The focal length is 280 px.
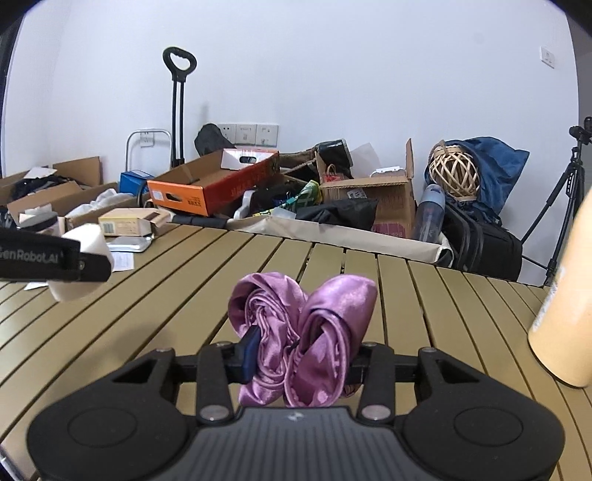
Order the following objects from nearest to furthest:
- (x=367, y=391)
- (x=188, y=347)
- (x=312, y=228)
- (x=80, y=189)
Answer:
(x=367, y=391), (x=188, y=347), (x=312, y=228), (x=80, y=189)

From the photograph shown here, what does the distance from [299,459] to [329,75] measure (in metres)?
1.110

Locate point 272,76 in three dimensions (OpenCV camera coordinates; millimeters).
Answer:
(-99, -745, 882)

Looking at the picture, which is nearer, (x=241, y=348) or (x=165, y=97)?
(x=241, y=348)

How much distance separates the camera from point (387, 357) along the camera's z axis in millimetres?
87

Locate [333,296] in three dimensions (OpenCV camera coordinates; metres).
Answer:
(0.013, 0.011, 0.101)

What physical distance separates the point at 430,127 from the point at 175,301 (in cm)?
101.4

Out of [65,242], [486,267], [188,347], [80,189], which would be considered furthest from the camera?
[80,189]

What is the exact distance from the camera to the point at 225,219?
1.991 feet

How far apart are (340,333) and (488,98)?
1.199 metres

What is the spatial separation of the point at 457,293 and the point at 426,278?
0.064 metres

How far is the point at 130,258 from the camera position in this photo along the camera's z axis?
411 mm

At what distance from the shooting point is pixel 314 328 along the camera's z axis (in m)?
0.107

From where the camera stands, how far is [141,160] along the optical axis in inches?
43.59

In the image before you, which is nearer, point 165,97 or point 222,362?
point 222,362

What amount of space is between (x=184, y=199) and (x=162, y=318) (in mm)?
405

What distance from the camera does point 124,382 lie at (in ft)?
0.220

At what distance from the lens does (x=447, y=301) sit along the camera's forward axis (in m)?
0.374

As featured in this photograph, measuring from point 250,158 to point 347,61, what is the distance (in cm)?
54.1

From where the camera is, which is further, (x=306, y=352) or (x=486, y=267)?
(x=486, y=267)

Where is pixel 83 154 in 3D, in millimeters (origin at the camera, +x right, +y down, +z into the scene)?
(-1234, -650, 1122)

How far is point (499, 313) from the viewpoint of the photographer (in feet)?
1.131

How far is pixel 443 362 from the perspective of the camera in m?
0.080
